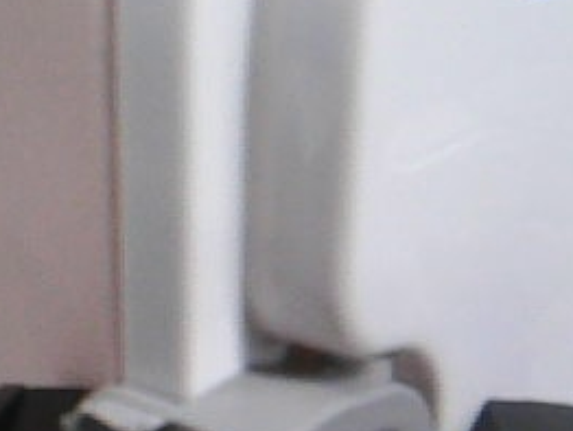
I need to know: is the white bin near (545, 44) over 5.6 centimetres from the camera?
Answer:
Yep
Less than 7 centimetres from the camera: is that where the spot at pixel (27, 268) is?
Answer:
Nope
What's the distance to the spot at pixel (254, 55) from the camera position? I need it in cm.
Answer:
8.7 centimetres
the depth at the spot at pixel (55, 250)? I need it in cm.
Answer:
9.9 centimetres
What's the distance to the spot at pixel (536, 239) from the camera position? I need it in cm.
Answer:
12.6 centimetres
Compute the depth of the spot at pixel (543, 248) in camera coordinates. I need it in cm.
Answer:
12.8 centimetres
